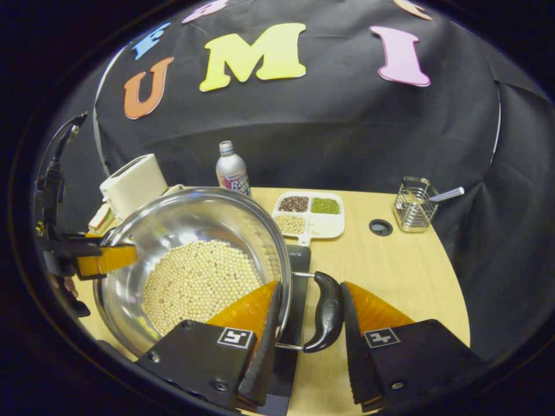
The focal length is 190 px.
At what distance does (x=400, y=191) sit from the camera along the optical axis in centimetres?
36.2

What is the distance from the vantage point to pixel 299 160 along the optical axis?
603 mm

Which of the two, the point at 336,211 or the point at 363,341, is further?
the point at 336,211

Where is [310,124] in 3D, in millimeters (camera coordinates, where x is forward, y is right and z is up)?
(515, 91, 293)

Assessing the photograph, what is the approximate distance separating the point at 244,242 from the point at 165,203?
0.143 meters

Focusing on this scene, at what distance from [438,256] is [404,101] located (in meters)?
0.504

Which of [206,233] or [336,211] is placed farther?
[336,211]

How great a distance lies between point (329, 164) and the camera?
0.587 m

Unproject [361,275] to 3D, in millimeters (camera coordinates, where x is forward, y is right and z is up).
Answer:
(272, 139, -132)

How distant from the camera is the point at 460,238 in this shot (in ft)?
1.711

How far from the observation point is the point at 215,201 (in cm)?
23.9

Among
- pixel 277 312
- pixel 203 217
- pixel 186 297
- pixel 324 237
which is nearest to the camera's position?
pixel 277 312

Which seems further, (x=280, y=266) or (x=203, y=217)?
(x=203, y=217)

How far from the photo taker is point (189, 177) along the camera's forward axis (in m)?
0.745

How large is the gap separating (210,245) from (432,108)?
2.334 feet

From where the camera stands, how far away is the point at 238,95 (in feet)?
1.630

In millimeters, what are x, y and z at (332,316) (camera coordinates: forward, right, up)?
(99, 33, -82)

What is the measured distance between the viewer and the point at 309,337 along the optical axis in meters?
0.193

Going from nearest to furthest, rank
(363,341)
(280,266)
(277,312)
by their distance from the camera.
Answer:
(363,341)
(277,312)
(280,266)

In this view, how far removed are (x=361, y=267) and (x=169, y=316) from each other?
1.031 feet

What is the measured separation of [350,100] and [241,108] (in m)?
0.342

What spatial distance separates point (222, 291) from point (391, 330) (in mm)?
186

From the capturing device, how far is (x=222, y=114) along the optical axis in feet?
1.797
